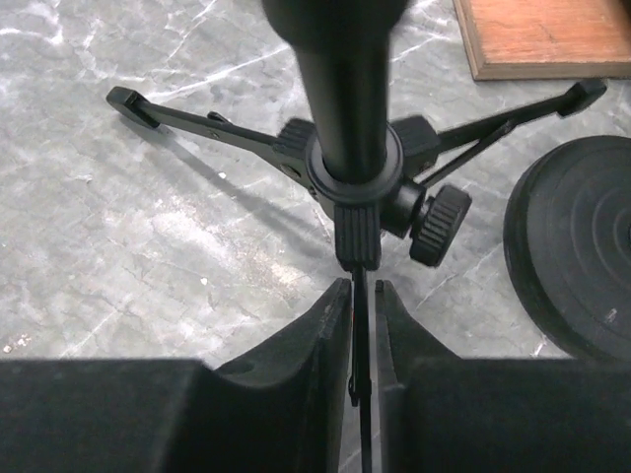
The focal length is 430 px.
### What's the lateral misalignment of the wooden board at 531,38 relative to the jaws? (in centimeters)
right 8.1 centimeters

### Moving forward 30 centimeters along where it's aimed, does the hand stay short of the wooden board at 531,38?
nope

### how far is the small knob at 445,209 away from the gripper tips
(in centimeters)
roughly 4.9 centimeters

